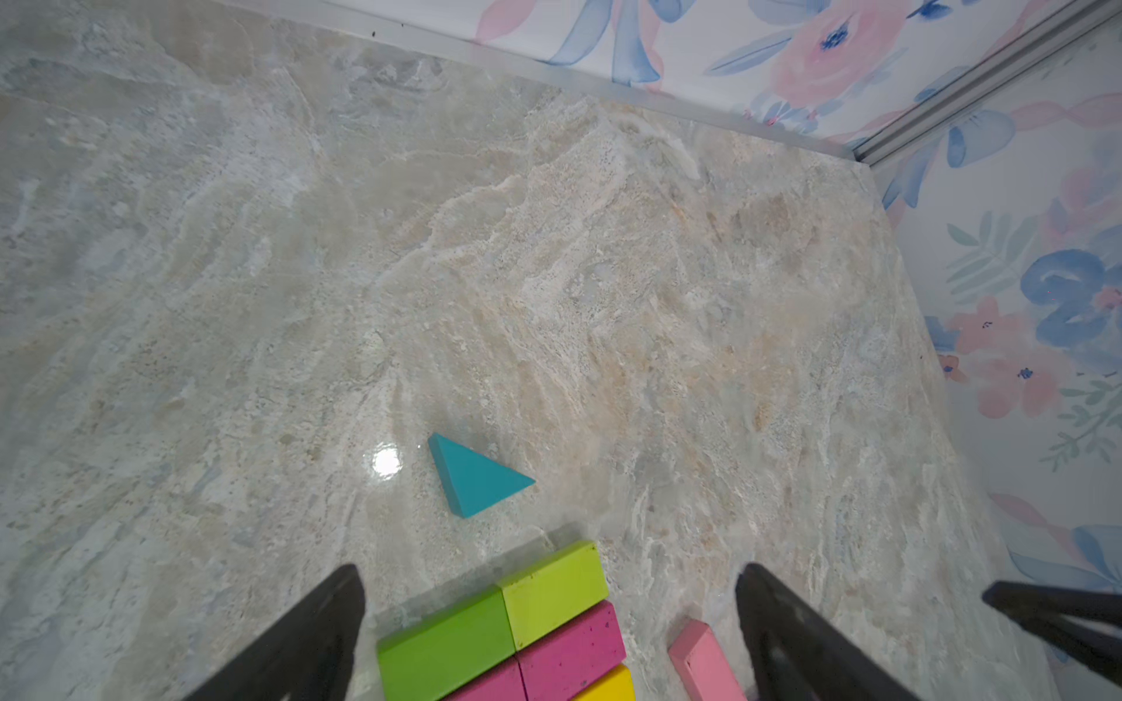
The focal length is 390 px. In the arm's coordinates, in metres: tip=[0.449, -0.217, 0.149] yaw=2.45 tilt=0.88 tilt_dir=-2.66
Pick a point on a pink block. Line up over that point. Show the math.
Pink block: pixel (578, 653)
Going straight down, the gripper lands at: (447, 533)
Error right in the image ≈ 0.072 m
Error up in the image ≈ -0.057 m
Image right, in the arm's axes = (cos(yaw), sin(yaw)) = (cos(2.45), sin(2.45)) = (-0.770, 0.638)
Image up, in the arm's axes = (-sin(yaw), cos(yaw)) = (-0.638, -0.770)
Move = error right × image right + error up × image up = 0.072 × (-0.770, 0.638) + (-0.057) × (-0.638, -0.770) = (-0.019, 0.090) m
Goal = tip + move = (0.449, -0.217) + (-0.019, 0.090) = (0.430, -0.127) m
Length of the move = √((-0.019)² + 0.090²) = 0.092 m
Lined up already (within 0.02 m)? 0.092 ≥ 0.02, so no
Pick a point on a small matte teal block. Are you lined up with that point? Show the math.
Small matte teal block: pixel (477, 480)
Going straight down, the gripper lands at: (447, 533)
Error right in the image ≈ 0.008 m
Error up in the image ≈ 0.025 m
Image right, in the arm's axes = (cos(yaw), sin(yaw)) = (cos(2.45), sin(2.45)) = (-0.770, 0.638)
Image up, in the arm's axes = (-sin(yaw), cos(yaw)) = (-0.638, -0.770)
Move = error right × image right + error up × image up = 0.008 × (-0.770, 0.638) + 0.025 × (-0.638, -0.770) = (-0.022, -0.014) m
Goal = tip + move = (0.449, -0.217) + (-0.022, -0.014) = (0.427, -0.231) m
Length of the move = √((-0.022)² + (-0.014)²) = 0.026 m
Lined up (within 0.02 m)? 0.026 ≥ 0.02, so no
